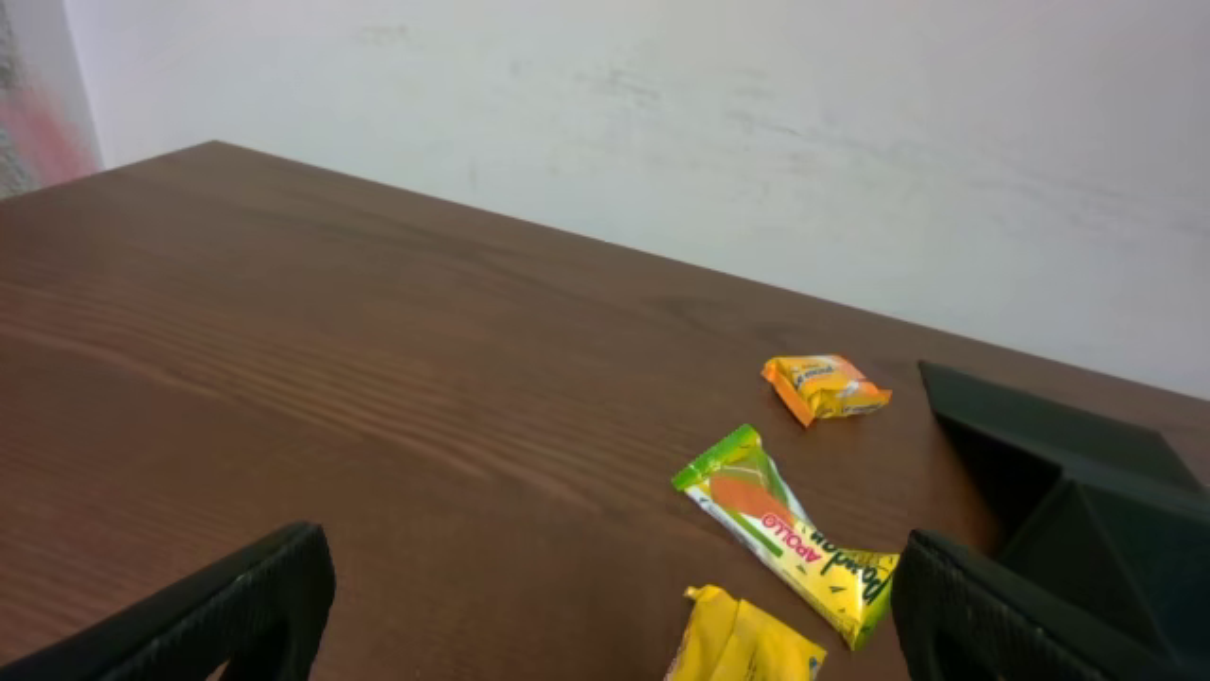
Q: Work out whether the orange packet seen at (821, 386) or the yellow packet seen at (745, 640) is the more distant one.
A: the orange packet
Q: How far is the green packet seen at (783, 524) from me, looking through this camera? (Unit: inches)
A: around 12.0 in
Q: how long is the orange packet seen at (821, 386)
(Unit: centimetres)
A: around 8.0 cm
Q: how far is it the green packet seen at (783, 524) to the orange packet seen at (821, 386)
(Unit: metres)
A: around 0.147 m
